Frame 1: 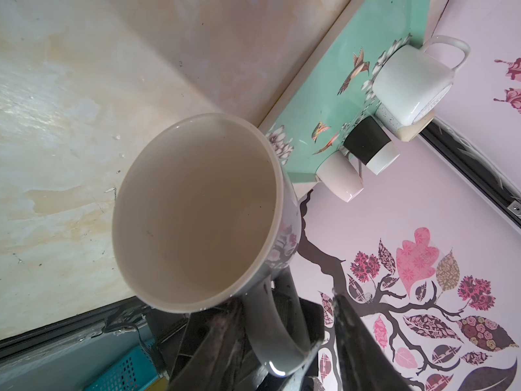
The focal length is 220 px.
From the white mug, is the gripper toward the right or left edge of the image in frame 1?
left

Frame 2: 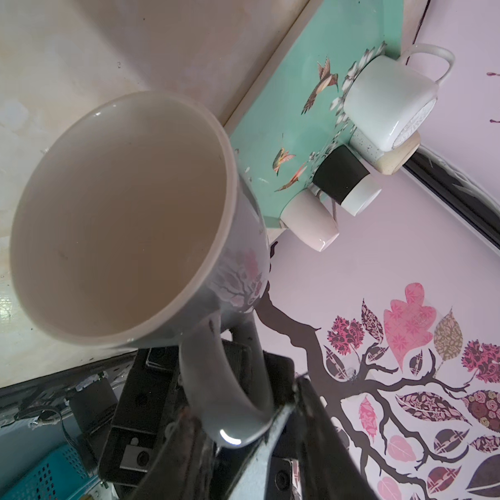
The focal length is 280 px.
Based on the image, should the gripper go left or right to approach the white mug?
right

